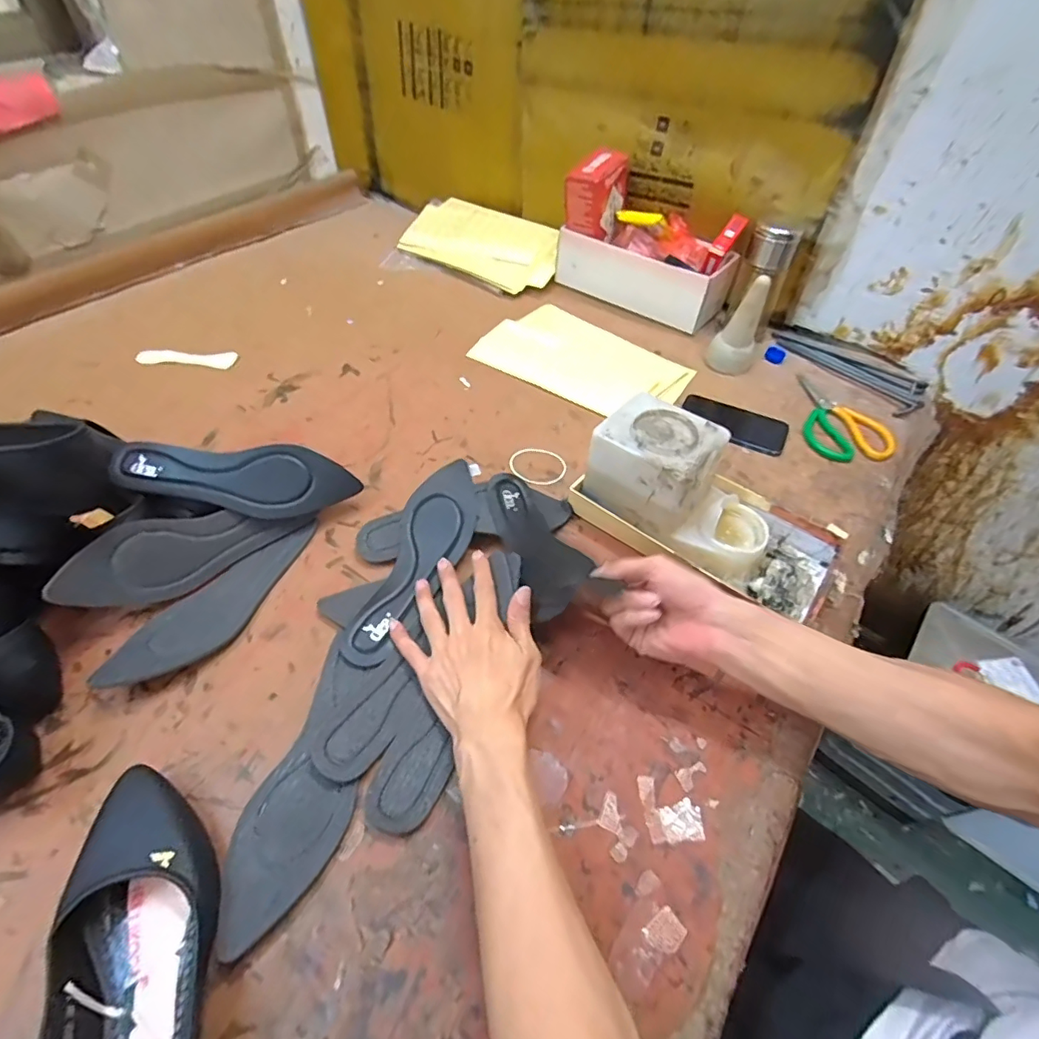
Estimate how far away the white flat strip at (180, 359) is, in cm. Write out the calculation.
Edges: (134, 359), (237, 361)
True span ≈ 15.4 cm
Span in pixels = √((237 − 134)² + (361 − 359)²) = 103 px
Focal length ≈ 520 px
Distance = focal length × true span / span in pixels = 520 × 15.4 / 103 = 77.7 cm
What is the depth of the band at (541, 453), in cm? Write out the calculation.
Edges: (508, 467), (567, 467)
True span ≈ 7.5 cm
Span in pixels = 567 − 508 = 59 px
Distance = focal length × true span / span in pixels = 520 × 7.5 / 59 = 66.1 cm
